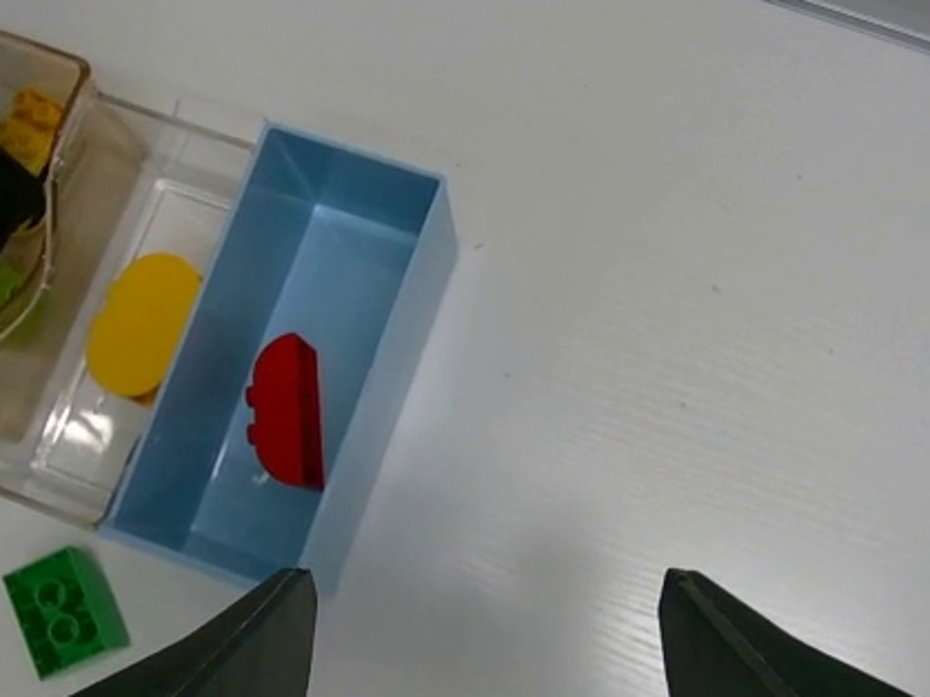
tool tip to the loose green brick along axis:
11.2 cm
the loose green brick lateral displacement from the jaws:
17.8 cm left
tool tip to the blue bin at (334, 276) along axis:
24.1 cm
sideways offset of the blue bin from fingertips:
7.1 cm left
